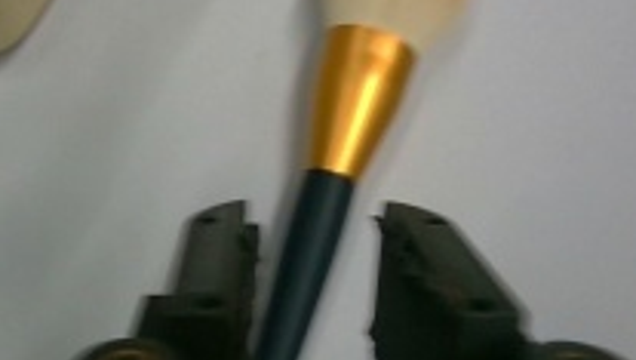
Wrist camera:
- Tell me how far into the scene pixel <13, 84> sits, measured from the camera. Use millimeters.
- Approximately 206 mm.
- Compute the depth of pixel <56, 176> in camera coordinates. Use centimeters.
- It's 19.9 cm away.
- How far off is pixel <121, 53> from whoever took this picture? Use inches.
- Depth: 8.5 in.
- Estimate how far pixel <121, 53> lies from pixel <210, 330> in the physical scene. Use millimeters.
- Estimated: 158 mm.
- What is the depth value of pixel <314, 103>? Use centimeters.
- It's 20.4 cm away.
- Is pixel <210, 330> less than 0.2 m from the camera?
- yes
